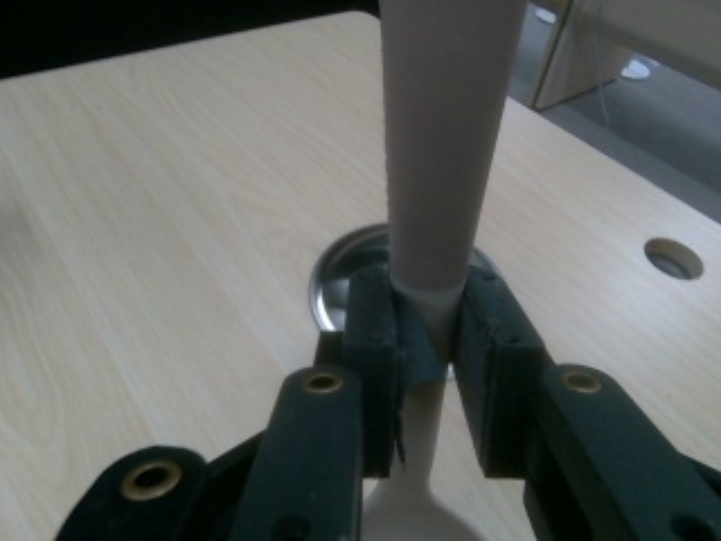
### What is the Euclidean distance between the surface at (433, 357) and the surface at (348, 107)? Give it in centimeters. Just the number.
46.1

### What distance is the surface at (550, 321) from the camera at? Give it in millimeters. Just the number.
341

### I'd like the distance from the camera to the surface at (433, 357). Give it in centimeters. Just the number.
9.2

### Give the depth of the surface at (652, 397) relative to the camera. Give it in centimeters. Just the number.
30.4

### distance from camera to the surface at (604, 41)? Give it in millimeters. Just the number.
1712

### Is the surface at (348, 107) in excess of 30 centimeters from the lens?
yes

